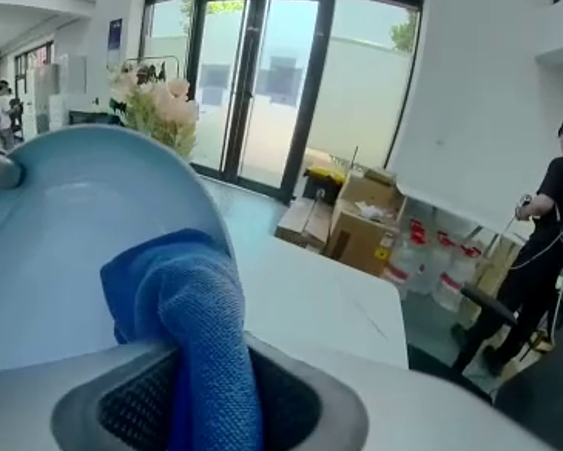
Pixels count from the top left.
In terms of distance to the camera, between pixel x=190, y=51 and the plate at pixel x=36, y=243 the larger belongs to pixel x=190, y=51.
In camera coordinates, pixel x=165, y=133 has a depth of 1.2 feet.
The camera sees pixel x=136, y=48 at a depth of 7.9 feet.
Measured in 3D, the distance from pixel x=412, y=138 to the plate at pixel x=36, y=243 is 8.4 feet.
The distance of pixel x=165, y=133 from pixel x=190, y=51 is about 10.0 feet.
